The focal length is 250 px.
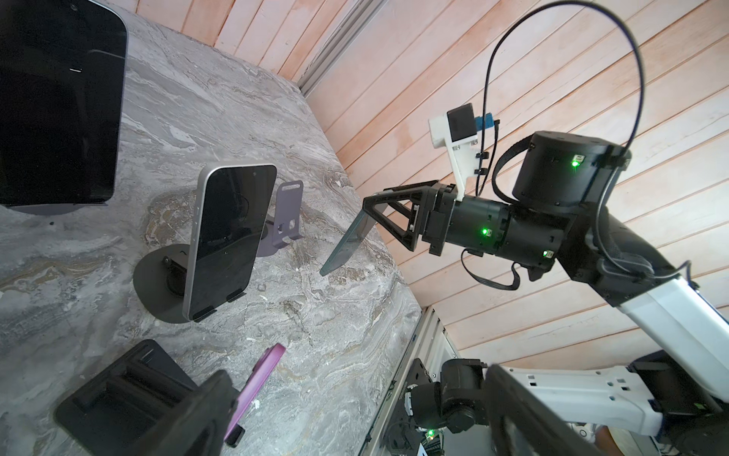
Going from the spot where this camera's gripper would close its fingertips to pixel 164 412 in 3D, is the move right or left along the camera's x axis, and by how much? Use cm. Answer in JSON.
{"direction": "left", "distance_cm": 13.4}

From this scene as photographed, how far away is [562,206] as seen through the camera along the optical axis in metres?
0.232

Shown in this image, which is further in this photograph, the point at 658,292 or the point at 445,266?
the point at 445,266

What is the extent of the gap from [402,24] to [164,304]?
716 mm

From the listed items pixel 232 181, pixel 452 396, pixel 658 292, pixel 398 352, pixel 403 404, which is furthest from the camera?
pixel 398 352

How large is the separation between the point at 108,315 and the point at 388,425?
389mm

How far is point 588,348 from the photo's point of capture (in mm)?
610

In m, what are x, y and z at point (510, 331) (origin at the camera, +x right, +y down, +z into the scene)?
(0.402, 0.243, 0.675)

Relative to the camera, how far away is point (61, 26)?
0.155 metres

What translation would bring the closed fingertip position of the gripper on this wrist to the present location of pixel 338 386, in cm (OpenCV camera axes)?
(-2.9, 15.7, 27.5)

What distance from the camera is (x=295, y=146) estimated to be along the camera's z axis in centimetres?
56.8

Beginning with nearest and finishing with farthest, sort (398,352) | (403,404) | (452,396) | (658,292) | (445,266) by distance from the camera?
1. (658,292)
2. (452,396)
3. (403,404)
4. (398,352)
5. (445,266)

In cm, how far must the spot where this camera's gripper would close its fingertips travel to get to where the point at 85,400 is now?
21.9

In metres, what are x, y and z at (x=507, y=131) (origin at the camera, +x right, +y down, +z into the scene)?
(0.342, -0.217, 0.583)

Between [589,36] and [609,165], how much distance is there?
473 mm

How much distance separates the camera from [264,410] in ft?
0.927

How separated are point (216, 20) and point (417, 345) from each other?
73.3 centimetres

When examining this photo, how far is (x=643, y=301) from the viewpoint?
0.252 m

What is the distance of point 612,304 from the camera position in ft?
0.857

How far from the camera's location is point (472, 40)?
1.878 feet

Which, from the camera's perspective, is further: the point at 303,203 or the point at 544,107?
the point at 544,107

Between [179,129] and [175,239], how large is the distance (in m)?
0.165

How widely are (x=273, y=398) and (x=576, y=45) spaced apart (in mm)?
771

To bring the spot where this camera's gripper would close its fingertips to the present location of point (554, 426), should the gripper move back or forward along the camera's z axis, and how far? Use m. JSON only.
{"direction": "back", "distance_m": 0.031}

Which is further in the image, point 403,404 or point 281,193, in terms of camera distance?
point 403,404

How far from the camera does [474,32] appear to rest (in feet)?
1.861

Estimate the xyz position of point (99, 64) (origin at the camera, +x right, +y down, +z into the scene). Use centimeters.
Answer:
(-17.8, -10.9, 17.5)
